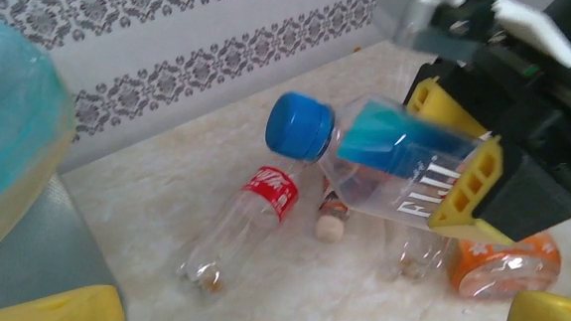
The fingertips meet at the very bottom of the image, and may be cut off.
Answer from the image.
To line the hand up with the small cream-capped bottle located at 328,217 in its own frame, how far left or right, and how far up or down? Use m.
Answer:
right by 0.016 m, then down by 0.178 m
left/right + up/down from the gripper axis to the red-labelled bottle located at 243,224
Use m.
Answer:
left by 0.076 m, then down by 0.170 m
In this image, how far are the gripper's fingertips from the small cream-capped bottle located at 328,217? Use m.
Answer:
0.358 m
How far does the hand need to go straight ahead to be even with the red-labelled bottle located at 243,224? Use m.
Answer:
0.283 m
